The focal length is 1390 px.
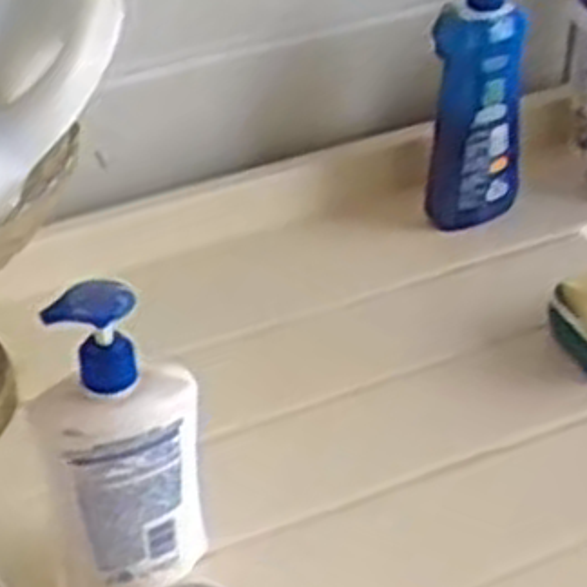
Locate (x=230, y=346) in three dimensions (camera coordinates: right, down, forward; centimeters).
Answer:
(-4.7, 4.0, 103.6)

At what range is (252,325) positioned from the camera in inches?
41.88

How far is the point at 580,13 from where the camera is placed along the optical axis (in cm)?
112.8

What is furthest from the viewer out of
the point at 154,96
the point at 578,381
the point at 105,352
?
the point at 154,96

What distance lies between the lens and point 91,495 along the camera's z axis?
2.455 ft

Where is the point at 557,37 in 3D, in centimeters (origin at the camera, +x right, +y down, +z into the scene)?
(21.3, -20.6, 114.8)

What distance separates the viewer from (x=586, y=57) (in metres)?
1.150

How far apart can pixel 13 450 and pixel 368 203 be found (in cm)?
42.1

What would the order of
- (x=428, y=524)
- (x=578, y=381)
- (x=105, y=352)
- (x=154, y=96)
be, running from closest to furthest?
(x=105, y=352) → (x=428, y=524) → (x=578, y=381) → (x=154, y=96)

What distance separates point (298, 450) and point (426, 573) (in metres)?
0.128

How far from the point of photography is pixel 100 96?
1.098 meters

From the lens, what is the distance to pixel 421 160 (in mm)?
1215

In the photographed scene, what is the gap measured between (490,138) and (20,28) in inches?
15.79

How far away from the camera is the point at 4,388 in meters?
0.952

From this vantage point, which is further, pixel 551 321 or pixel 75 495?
pixel 551 321

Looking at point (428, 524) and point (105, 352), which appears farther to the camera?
point (428, 524)

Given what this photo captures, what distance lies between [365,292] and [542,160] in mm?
239

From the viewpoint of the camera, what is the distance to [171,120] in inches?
45.73

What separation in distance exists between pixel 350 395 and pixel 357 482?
0.079 meters

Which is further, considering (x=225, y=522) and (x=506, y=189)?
(x=506, y=189)

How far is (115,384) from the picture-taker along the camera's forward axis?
0.726m

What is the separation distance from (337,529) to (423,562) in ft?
0.199

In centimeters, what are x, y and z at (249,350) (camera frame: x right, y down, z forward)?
(-3.3, 4.3, 103.4)
